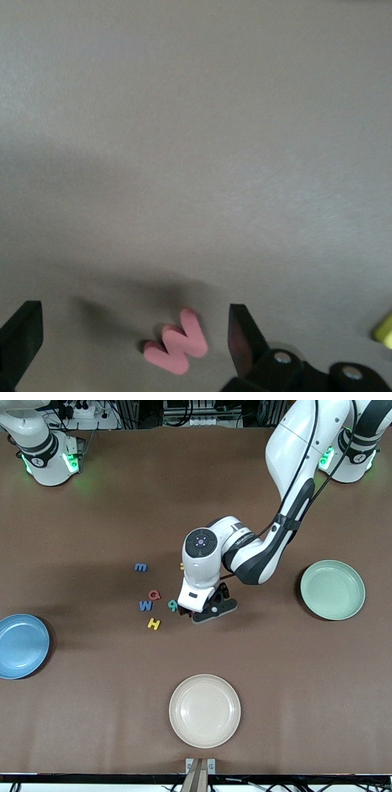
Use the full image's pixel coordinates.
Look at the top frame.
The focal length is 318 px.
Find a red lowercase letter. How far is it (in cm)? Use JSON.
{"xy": [175, 344], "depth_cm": 17.6}
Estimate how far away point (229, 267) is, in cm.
17.8
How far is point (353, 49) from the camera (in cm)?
17.4
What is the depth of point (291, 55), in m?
0.173
